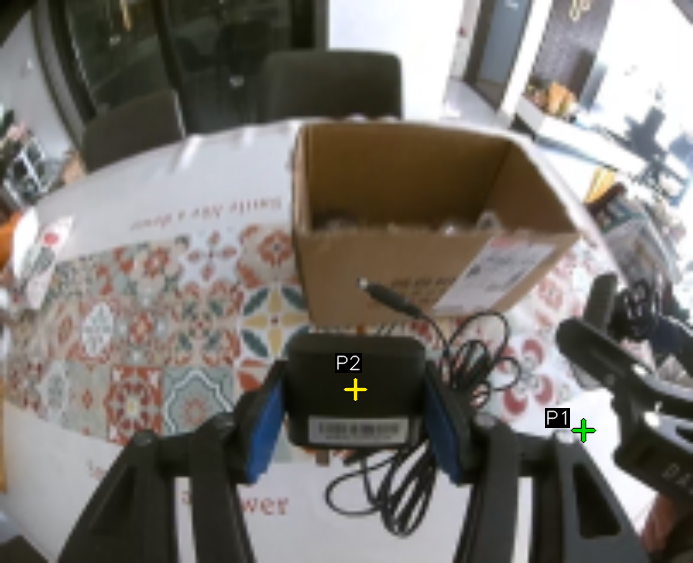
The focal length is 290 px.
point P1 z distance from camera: 22.9 centimeters
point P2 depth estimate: 9.7 centimeters
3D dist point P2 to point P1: 35.2 centimeters
